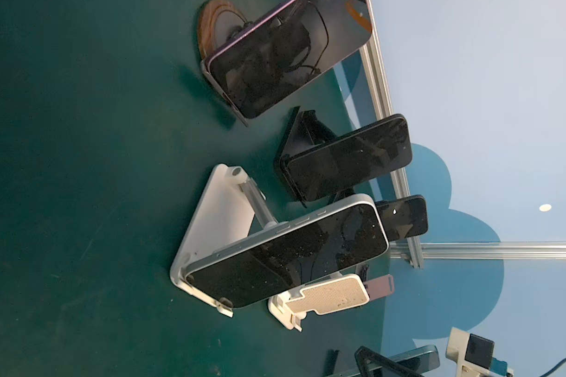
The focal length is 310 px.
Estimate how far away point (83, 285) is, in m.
0.179
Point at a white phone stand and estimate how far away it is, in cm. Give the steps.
Pixel: (327, 296)
Edge pixels: (275, 317), (362, 283)
Span in pixels = √((362 - 275)² + (317 - 283)²) = 93 px
Real span ≈ 10.7 cm
Depth = focal length × real span / span in pixels = 310 × 10.7 / 93 = 35.7 cm
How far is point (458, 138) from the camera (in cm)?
64.5
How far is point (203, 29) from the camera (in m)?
0.265
